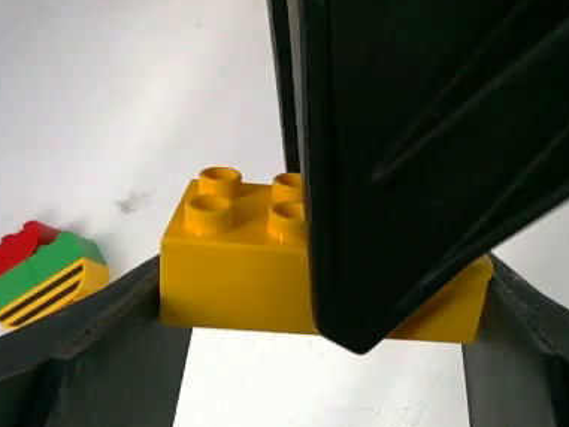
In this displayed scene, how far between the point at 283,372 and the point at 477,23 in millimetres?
303

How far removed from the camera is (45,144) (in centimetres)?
42.9

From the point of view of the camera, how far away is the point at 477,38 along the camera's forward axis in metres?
0.078

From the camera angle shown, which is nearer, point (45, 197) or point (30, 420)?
point (30, 420)

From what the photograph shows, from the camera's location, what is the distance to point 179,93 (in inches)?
16.51

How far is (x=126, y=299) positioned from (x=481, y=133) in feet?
0.226

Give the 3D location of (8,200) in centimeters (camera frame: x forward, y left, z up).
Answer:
(42.3, 19.0, 0.9)

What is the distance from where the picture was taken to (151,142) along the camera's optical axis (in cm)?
41.3

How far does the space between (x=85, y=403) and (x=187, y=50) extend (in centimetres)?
37.2

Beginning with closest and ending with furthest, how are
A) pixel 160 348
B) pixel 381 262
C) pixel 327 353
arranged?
1. pixel 381 262
2. pixel 160 348
3. pixel 327 353

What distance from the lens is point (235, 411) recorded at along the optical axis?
0.353m

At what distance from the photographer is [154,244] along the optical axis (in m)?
0.392

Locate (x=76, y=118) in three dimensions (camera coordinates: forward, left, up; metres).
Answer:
(0.430, 0.147, 0.068)

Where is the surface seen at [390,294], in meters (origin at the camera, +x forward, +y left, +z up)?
(0.100, -0.018, -0.014)

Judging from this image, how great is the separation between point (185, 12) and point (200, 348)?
0.244 meters

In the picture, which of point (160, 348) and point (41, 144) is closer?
point (160, 348)

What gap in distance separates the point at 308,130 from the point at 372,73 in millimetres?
12

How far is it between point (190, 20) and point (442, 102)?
1.268 ft

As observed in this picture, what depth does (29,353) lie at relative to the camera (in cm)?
8.6

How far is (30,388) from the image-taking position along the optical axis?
75mm

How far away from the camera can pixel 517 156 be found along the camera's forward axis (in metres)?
0.086

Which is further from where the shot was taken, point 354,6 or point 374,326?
point 374,326

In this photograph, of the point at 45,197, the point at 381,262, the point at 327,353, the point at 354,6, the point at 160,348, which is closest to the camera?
the point at 354,6
